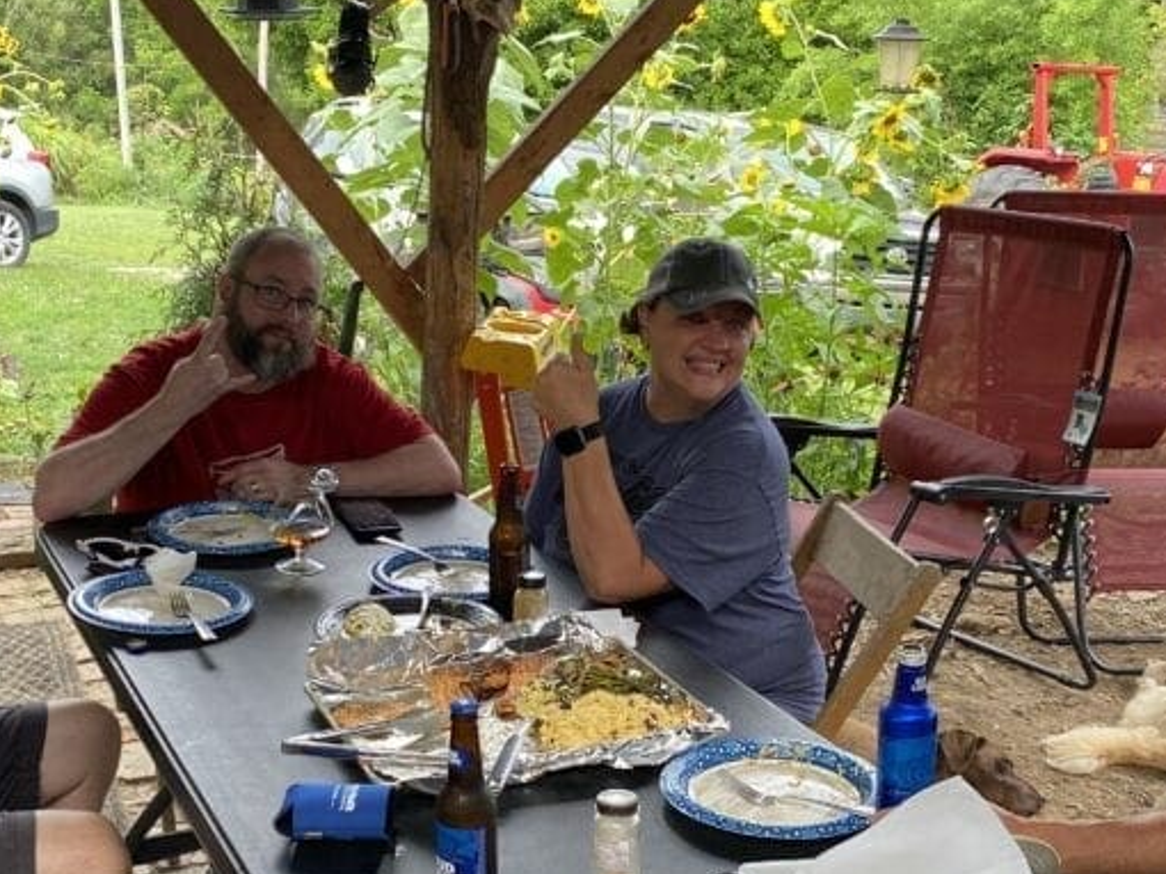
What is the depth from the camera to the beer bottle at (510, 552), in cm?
251.4
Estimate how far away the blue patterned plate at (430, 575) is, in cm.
260.9
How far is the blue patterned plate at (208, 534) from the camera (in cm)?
283.0
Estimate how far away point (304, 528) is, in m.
2.716
